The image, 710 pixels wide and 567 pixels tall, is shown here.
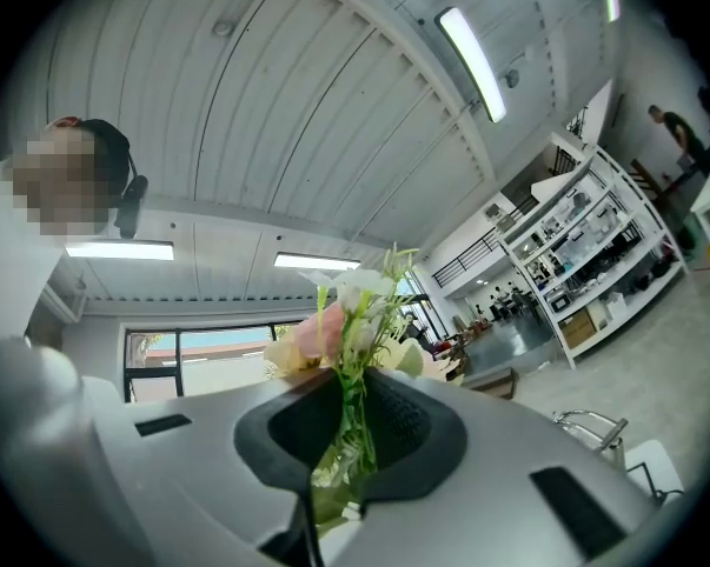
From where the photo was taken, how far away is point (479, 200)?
2342 mm

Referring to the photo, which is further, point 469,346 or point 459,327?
point 459,327

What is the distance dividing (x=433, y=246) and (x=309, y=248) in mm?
2306

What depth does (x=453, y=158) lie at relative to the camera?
5.845 ft

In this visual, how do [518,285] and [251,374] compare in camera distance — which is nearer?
[251,374]

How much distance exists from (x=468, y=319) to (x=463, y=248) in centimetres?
298.8

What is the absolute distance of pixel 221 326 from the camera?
8.663ft

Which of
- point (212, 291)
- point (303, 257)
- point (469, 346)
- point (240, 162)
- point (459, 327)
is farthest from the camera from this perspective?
point (459, 327)

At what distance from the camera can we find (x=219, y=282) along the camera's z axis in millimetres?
2185

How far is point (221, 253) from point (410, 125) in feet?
8.05

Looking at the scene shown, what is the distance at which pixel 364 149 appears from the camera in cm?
144.1

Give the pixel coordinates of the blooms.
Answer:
(338, 327)

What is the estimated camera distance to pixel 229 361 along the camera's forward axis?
2455mm

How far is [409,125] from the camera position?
4.291 ft

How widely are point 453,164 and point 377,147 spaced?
117.7 centimetres

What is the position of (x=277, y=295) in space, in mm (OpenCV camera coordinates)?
(-1426, 228, 3101)

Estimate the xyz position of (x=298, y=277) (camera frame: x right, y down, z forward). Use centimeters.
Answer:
(-93.7, -10.7, 286.1)

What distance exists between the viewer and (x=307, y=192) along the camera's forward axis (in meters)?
1.65
